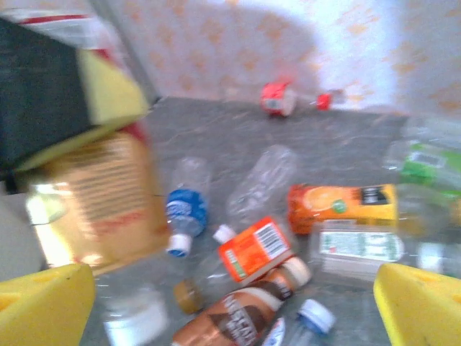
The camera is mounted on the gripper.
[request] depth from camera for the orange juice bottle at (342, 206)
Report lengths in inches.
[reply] 13.0
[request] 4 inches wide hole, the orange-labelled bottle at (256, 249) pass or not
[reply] Yes
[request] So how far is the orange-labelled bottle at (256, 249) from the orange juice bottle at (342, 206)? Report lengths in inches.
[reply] 4.5
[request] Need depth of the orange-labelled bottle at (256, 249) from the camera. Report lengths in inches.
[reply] 12.8
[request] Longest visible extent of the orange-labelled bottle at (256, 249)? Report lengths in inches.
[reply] 6.1
